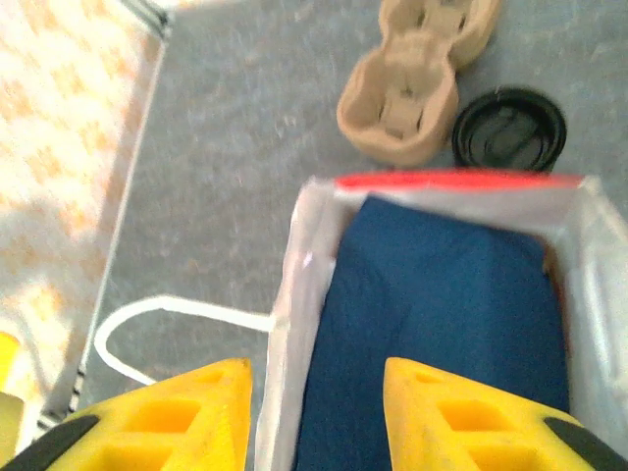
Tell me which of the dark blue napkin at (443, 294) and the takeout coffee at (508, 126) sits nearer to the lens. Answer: the dark blue napkin
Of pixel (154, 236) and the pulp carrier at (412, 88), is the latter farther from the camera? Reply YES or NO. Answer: NO
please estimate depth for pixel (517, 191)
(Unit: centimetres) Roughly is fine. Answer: 15 cm
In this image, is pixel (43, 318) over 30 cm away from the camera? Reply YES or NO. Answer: YES
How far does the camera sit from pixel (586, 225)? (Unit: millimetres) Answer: 132 mm
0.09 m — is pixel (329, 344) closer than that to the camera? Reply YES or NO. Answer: NO
